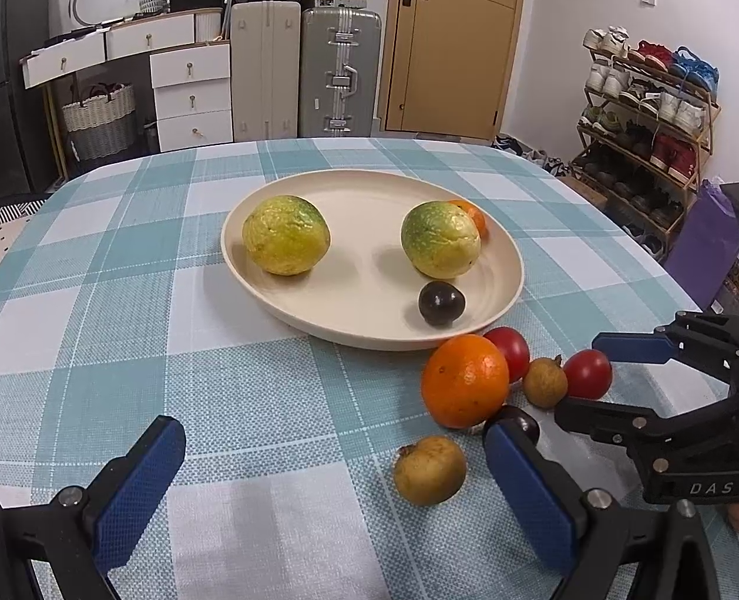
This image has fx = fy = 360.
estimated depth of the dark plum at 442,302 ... 224mm
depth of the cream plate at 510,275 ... 261mm
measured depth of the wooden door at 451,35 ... 1911mm
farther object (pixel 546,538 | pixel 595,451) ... pixel 595,451
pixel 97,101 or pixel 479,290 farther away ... pixel 97,101
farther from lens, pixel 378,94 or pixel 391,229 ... pixel 378,94
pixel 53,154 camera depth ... 1279mm
